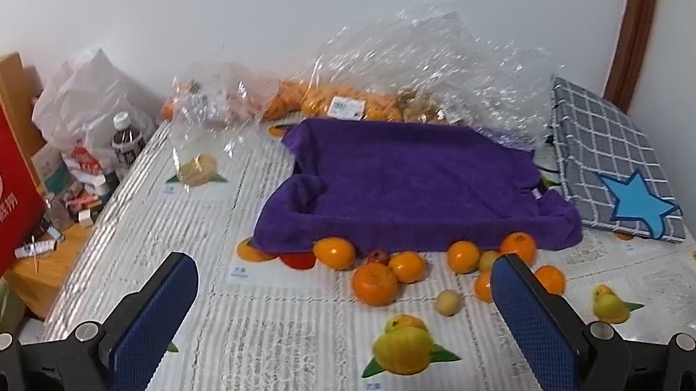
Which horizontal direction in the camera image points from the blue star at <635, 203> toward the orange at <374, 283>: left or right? left
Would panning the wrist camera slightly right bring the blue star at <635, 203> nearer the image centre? yes
